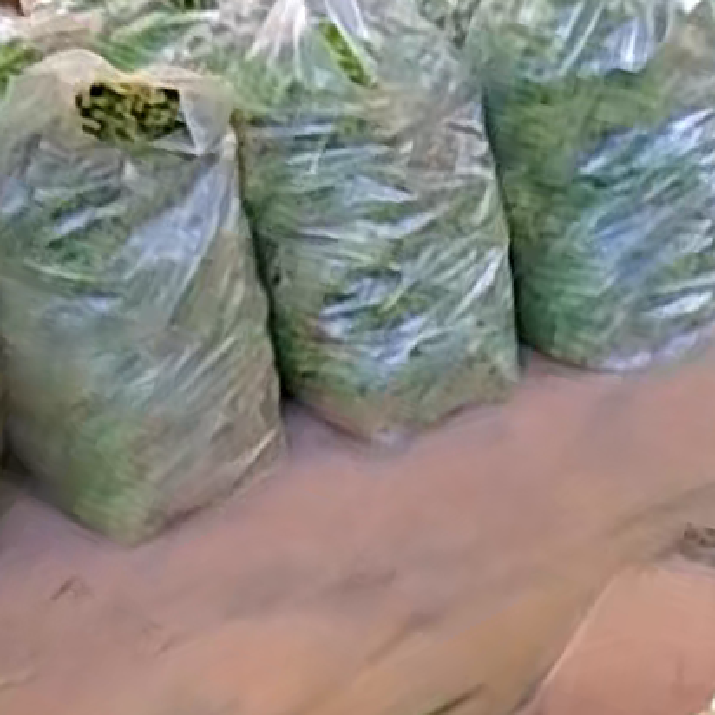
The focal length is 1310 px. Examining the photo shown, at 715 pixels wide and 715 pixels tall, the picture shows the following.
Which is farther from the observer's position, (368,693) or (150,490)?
(150,490)

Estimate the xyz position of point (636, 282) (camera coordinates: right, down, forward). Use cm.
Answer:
(35.3, -9.5, 163.5)

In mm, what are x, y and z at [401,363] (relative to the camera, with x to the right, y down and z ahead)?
(53, 7, 1548)

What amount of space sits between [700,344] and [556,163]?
0.316 metres

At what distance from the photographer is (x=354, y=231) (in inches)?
58.85

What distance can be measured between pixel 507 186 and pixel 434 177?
0.123m

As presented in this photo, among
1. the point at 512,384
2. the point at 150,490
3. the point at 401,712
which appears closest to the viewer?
the point at 401,712

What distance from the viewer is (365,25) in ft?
4.810

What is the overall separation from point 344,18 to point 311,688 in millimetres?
717

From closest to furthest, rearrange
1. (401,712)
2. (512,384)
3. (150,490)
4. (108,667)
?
(401,712) → (108,667) → (150,490) → (512,384)

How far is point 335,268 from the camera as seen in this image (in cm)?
150.8

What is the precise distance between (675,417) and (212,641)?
0.616m

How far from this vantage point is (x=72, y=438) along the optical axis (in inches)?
56.70

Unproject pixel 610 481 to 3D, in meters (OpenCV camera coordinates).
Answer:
(0.284, 0.140, 1.463)

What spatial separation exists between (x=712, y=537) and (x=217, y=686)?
19.69 inches

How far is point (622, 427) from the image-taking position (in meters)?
1.561

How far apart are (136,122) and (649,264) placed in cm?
68.0

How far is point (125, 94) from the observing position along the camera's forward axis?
1.315 metres

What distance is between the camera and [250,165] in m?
1.455

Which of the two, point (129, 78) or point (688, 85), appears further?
point (688, 85)

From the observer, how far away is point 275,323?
154.9 centimetres

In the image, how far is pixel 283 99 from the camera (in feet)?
4.718

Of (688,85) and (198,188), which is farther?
(688,85)
